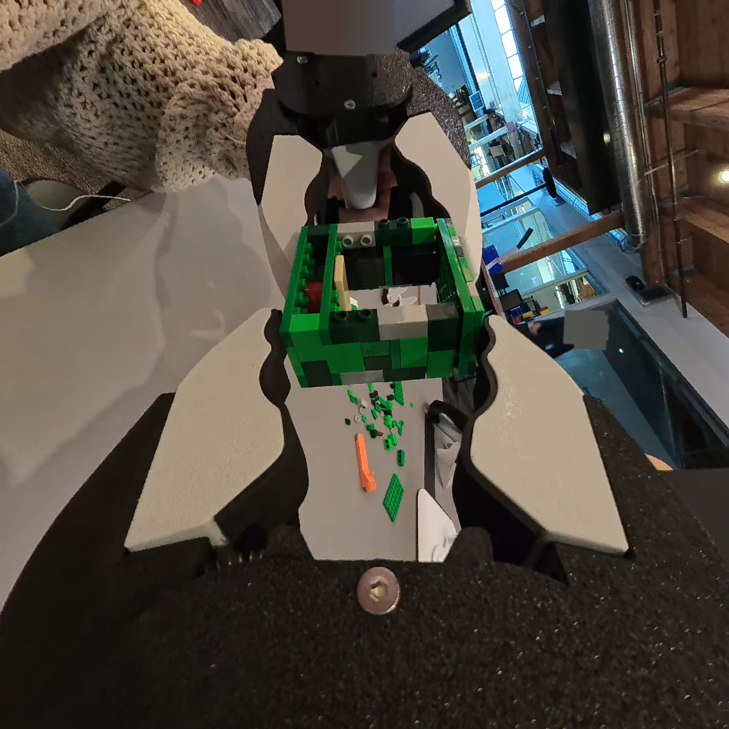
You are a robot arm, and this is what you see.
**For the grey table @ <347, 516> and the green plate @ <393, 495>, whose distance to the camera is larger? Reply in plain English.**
Out of the grey table @ <347, 516> and the green plate @ <393, 495>, the one further from the camera is the green plate.

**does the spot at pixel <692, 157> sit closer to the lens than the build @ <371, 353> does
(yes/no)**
No

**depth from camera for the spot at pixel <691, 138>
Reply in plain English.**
Looking through the camera, the spot at pixel <691, 138> is about 378.8cm away.

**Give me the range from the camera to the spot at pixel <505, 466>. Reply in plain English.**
The spot at pixel <505, 466> appears at a camera distance of 7.1cm.

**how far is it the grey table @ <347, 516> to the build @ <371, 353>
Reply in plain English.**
Measured in 3D, the distance from the grey table @ <347, 516> to the build @ <371, 353> is 34.3cm.

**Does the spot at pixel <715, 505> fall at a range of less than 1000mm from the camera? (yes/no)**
Yes

